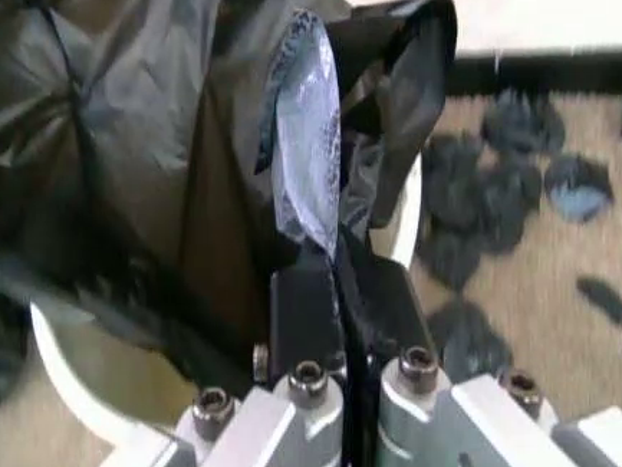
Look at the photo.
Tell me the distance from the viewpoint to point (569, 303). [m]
0.493 meters.
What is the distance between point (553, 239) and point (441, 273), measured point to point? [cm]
12.4 centimeters.
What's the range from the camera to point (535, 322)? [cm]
48.9 centimeters.
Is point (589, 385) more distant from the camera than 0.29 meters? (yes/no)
Yes.
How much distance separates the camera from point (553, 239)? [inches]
20.6 inches.
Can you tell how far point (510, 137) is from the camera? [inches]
22.5 inches.
